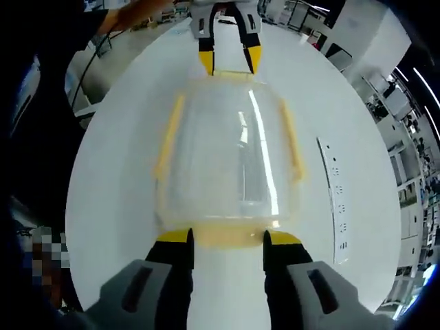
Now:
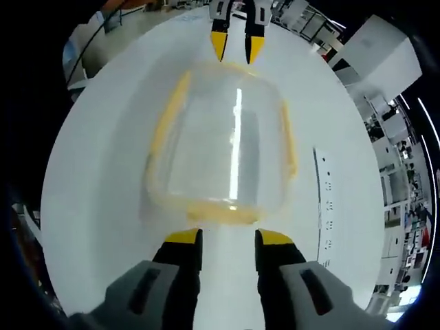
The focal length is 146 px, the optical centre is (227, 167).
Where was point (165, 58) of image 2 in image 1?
[162, 79]
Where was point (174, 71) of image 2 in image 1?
[174, 91]
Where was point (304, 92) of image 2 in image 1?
[300, 87]
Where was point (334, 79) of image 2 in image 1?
[329, 66]
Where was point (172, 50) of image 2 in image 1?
[167, 70]
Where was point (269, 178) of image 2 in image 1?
[277, 177]
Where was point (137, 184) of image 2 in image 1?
[158, 199]
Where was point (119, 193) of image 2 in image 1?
[142, 209]
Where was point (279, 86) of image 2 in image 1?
[275, 87]
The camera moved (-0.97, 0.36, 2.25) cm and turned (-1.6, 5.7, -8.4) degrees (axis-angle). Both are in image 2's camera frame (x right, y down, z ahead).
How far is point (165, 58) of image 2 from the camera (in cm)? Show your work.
In image 1: (162, 79)
Lens distortion: too large to triangulate
Depth by eye ≈ 26.3 cm
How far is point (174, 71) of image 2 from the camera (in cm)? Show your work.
In image 1: (174, 91)
Lens distortion: too large to triangulate
Depth by eye ≈ 25.3 cm
